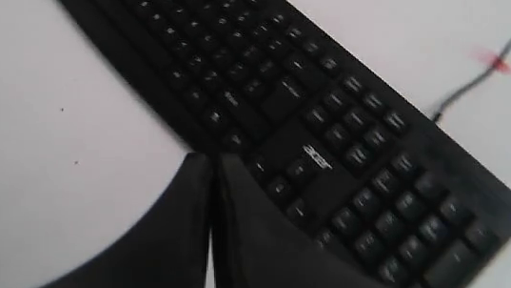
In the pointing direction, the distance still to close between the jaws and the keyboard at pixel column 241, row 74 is 0.244 meters.
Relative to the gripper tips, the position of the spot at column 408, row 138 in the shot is higher.
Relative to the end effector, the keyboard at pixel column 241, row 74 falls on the right.
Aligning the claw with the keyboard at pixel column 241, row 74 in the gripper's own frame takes 0.029 meters to the right and 0.051 meters down.
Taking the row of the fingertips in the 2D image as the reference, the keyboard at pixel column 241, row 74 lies above it.
